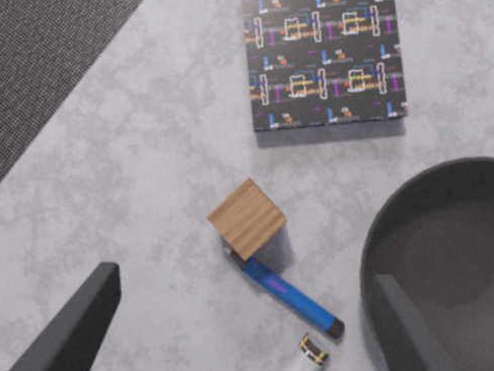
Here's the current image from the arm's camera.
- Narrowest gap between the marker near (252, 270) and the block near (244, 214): 0.2 inches
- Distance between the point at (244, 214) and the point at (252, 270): 2.8 inches
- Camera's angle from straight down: 2 degrees
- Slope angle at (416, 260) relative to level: 0 degrees
